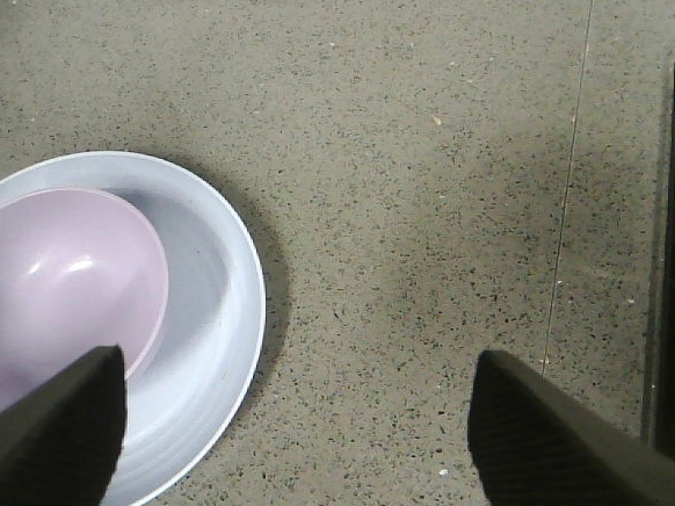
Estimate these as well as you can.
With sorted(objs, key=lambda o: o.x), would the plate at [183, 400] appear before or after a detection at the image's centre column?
before

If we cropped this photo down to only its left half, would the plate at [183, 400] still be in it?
yes

